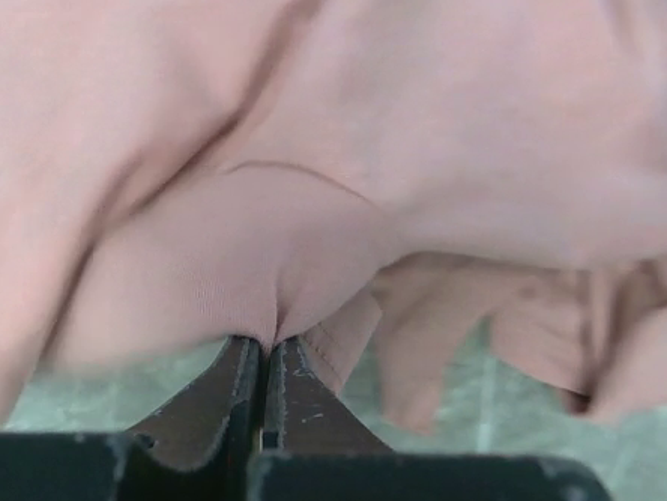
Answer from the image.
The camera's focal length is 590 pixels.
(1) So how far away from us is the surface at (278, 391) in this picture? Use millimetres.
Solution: approx. 99 mm
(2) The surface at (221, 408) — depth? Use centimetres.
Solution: approx. 8.9 cm
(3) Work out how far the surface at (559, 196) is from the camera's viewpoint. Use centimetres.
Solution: approx. 25.4 cm
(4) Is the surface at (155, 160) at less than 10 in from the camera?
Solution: yes
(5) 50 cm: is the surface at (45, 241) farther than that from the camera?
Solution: no
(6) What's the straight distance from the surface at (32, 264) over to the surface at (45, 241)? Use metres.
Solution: approx. 0.008 m
